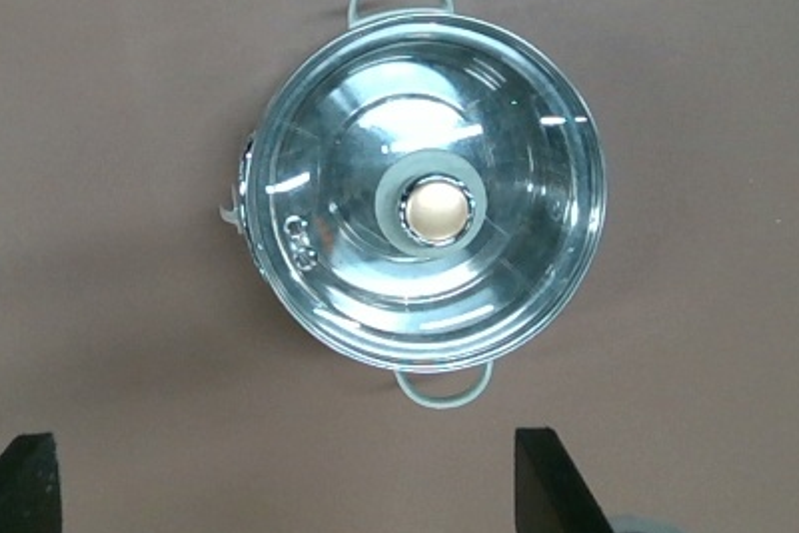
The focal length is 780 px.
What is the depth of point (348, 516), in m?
0.673
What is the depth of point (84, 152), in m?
0.640
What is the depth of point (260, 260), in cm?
53.9
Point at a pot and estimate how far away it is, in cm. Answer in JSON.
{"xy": [416, 210], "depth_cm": 46.5}
